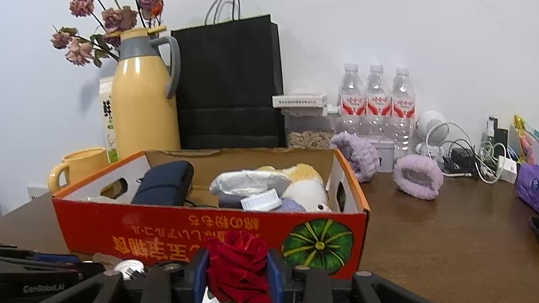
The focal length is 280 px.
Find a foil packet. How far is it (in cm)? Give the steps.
Position in the image: (248, 182)
Edges: (209, 189), (290, 180)
Apparent span = sqrt((290 - 209)**2 + (189 - 180)**2) = 81 px
Actual span ~ 8.9 cm
Distance = focal length * actual span / apparent span = 280 * 8.9 / 81 = 30.8 cm
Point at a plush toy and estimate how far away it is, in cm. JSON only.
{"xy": [307, 188], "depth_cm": 31.8}
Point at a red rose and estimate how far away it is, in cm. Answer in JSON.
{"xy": [239, 273], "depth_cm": 12.9}
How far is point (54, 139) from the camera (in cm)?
94.7
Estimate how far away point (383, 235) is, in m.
0.297
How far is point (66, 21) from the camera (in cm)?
76.1
